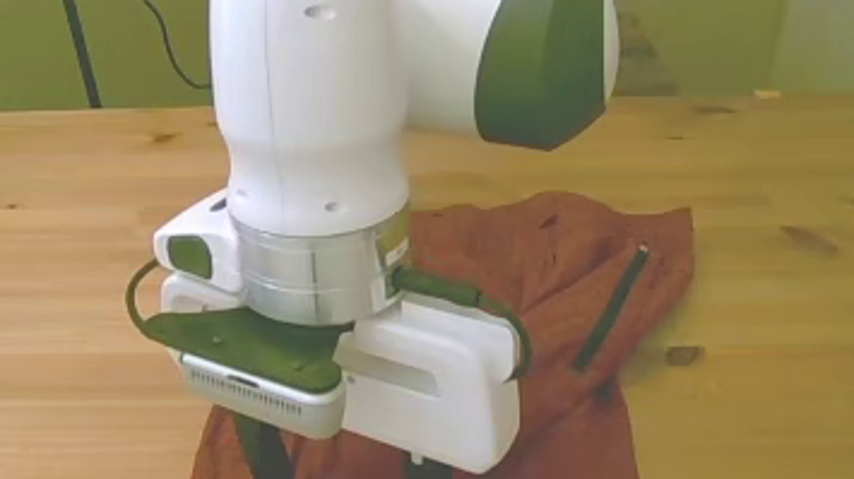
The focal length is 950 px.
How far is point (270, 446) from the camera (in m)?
0.54
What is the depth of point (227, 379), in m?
0.52
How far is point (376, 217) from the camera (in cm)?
42.7
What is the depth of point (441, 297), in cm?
43.8
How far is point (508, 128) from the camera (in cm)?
46.3
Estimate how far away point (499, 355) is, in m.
0.44
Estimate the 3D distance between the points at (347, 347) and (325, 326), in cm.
2.0
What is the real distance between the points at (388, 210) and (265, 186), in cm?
5.7
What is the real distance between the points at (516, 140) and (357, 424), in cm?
16.4
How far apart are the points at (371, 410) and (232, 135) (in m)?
0.16
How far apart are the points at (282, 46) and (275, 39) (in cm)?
0.4
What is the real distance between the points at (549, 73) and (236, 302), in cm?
19.0
